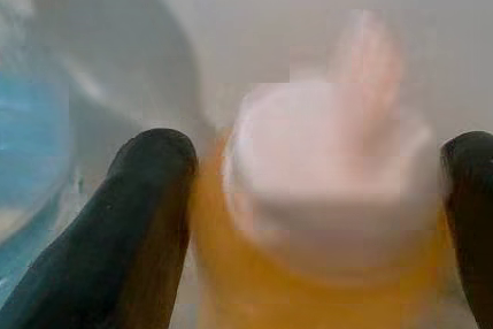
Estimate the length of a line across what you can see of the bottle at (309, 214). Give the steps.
Physical size: about 4.2 cm
Endpoints: (190, 222), (439, 207)
Size in the image = sqrt((439 - 190)^2 + (222 - 207)^2) = 249 px
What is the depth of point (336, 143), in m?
0.076
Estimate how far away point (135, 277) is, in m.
0.061
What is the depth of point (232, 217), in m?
0.076
